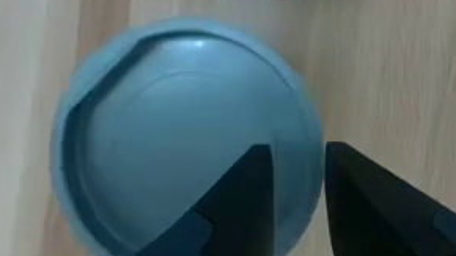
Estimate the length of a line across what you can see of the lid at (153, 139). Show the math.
Actual span ~ 6.3 cm
Opposite edges: (53, 141), (321, 138)
Apparent span = sqrt((321 - 53)**2 + (141 - 138)**2) = 268 px
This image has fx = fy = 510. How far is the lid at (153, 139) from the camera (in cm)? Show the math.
Depth = focal length * actual span / apparent span = 510 * 6.3 / 268 = 12.0 cm
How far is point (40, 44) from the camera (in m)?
0.230
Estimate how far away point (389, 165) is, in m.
0.167
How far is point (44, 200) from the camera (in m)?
0.231
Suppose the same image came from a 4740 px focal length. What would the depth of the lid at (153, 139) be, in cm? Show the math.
Depth = focal length * actual span / apparent span = 4740 * 6.3 / 268 = 111.4 cm
